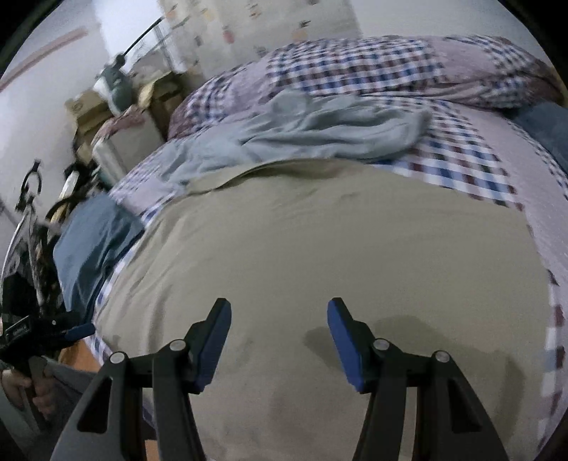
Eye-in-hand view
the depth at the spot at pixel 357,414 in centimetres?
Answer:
11.0 cm
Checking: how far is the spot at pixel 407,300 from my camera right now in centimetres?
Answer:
15.6 cm
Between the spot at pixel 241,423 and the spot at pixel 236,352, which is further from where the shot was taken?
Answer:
The spot at pixel 236,352
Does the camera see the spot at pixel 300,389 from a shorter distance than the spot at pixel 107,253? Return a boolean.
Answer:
True
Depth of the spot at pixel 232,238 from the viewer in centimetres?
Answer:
25.6 cm
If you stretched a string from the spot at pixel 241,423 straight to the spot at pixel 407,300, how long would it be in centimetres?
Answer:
16.6 cm
